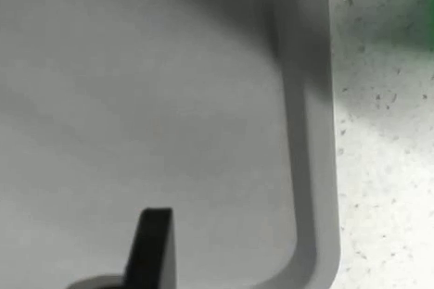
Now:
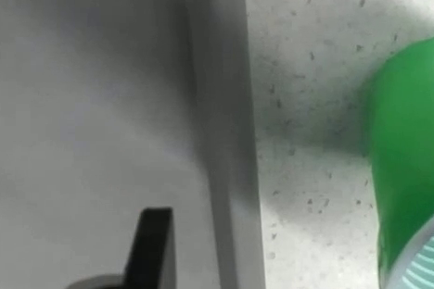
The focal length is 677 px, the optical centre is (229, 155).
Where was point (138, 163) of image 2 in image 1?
[216, 63]
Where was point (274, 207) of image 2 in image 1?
[344, 103]
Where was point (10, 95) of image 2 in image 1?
[96, 1]
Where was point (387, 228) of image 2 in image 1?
out of view
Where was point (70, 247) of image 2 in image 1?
[151, 147]
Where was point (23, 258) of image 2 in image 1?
[109, 159]
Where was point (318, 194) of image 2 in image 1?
[386, 89]
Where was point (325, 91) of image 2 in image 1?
out of view
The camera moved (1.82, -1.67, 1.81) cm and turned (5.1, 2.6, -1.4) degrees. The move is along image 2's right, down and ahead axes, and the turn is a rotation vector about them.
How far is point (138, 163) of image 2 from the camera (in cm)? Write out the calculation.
Match in image 1: (216, 63)
Lens distortion: small
Without the rotation = (216, 63) rotated by (-5.1, -2.6, 1.4) degrees = (187, 123)
Disparity in x = 187 - 138 = 49 px
Pixels from centre = 187 - 229 = -42 px
Depth = (focal length · move right - pixels from centre · move ahead) / disparity = (677 · 1.82 - (-42) · 1.81) / 49 = (1232.14 - (-76.02)) / 49 = 1308.16 / 49 = 26.7 cm
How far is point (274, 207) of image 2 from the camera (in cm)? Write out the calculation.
Match in image 1: (344, 103)
Lens distortion: small
Without the rotation = (344, 103) rotated by (-5.1, -2.6, 1.4) degrees = (313, 166)
Disparity in y = 166 - 207 = -41 px
Pixels from centre = 166 - 155 = 11 px
Depth = (focal length · move down - pixels from centre · move ahead) / disparity = (677 · (-1.67) - 11 · 1.81) / (-41) = (-1130.59 - 19.91) / (-41) = -1150.5 / (-41) = 28.1 cm
